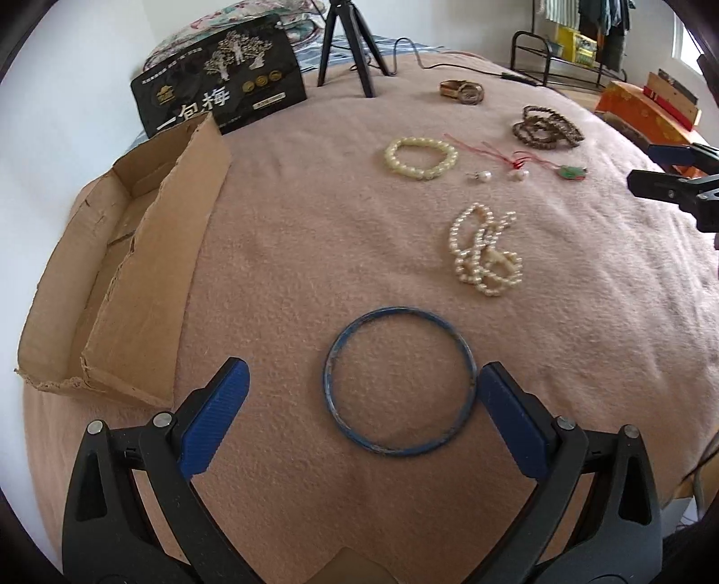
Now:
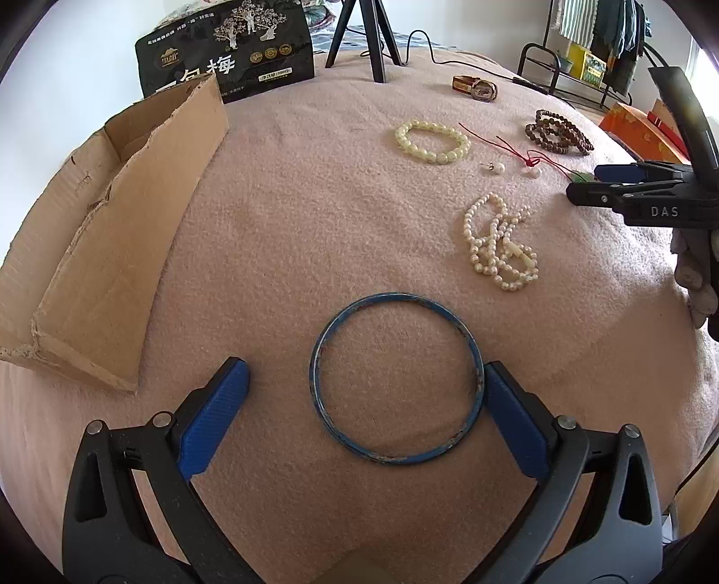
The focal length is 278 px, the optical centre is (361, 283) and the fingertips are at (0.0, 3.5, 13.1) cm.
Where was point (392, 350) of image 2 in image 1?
[385, 358]
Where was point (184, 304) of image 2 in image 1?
[208, 330]
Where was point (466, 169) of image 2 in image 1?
[452, 181]
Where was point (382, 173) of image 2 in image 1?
[373, 196]
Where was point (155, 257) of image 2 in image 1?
[179, 292]
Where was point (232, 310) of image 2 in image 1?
[249, 332]
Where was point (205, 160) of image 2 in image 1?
[213, 195]
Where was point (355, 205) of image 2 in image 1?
[350, 231]
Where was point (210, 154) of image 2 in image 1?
[216, 189]
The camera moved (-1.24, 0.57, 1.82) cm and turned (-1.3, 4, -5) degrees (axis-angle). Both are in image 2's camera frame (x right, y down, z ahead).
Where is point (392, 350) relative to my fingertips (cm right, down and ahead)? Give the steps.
Match in image 1: (385, 358)
Lens distortion: small
Without the rotation = (385, 358) rotated by (1.3, -4, 5) degrees = (359, 352)
Shift in x = 359 - 392 = -33 px
Pixels from centre = 359 - 361 = -2 px
Depth = (focal length · move right - pixels from centre · move ahead) / shift = (278 · (-1.24) - (-2) · 1.82) / (-33) = (-344.72 - (-3.64)) / (-33) = -341.08 / (-33) = 10.3 cm
Right of the camera = (x - centre x) · depth / focal length = (392 - 361) · 10.3 / 278 = 1.1 cm
Down from the camera = (y - centre y) · depth / focal length = (350 - 283) · 10.3 / 278 = 2.5 cm
Offset = (right, down, depth) - fingertips = (1.1, 2.5, 10.3) - (0.0, 3.5, 13.1) = (1.1, -1.0, -2.8) cm
Between the fingers? maybe
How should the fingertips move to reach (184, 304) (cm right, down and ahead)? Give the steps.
Match in image 1: (208, 330)
Lens distortion: too large to triangulate
Depth by eye ≈ 11.9 cm
Right of the camera ≈ -8.9 cm
Down from the camera ≈ 1.1 cm
Offset = (right, down, depth) - fingertips = (-8.9, 1.1, 11.9) - (0.0, 3.5, 13.1) = (-8.9, -2.4, -1.2) cm
Between the fingers? no
